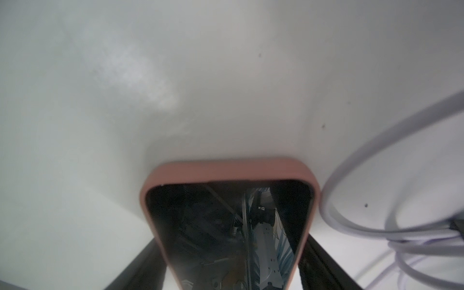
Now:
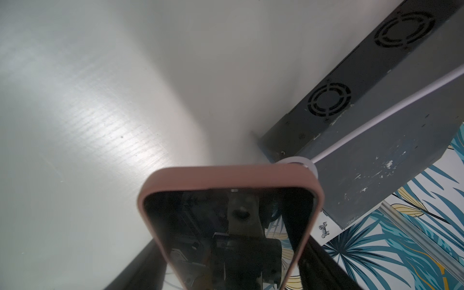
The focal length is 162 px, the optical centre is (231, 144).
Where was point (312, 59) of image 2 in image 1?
out of view
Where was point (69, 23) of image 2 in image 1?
out of view
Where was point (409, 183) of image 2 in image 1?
out of view
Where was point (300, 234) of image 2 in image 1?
on the gripper
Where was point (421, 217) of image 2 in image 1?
out of view
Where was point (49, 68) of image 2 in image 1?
out of view
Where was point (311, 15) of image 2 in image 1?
out of view
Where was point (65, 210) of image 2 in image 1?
[116, 187]
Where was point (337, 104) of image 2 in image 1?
out of view
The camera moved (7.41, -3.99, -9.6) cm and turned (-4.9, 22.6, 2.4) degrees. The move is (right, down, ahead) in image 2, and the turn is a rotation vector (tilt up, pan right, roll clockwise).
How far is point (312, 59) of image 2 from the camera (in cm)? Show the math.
In image 1: out of view, so can't triangulate
Depth ≈ 15.3 cm
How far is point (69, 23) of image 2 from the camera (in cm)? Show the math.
In image 1: out of view, so can't triangulate
Depth ≈ 8.4 cm
